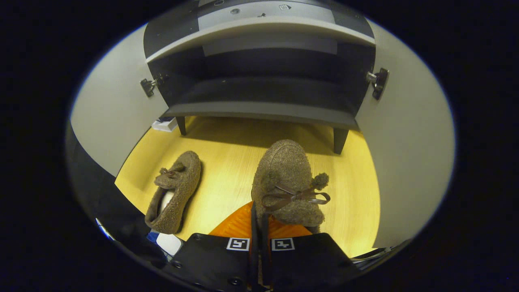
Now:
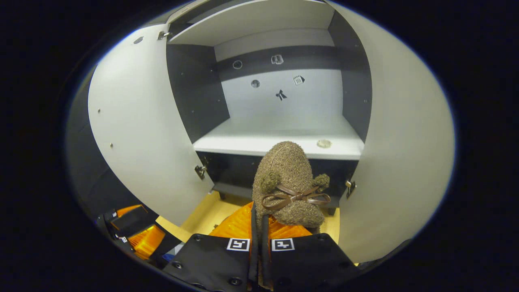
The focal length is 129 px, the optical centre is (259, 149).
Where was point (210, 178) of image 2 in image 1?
[162, 97]
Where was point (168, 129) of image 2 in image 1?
out of view
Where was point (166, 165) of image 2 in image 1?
[109, 81]
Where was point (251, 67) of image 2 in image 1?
out of view
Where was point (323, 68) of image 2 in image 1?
out of view
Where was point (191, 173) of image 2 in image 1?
[138, 90]
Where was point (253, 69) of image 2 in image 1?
out of view
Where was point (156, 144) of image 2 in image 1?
out of view
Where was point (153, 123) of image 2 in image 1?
out of view
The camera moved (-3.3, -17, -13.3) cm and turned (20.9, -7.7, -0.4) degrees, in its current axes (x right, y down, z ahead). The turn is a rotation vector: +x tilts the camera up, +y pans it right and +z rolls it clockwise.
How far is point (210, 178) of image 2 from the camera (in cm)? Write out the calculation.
Match in image 1: (162, 97)
Lens distortion: too large to triangulate
Depth ≈ 45.4 cm
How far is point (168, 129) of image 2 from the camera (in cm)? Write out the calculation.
Match in image 1: out of view, so can't triangulate
Depth ≈ 29.6 cm
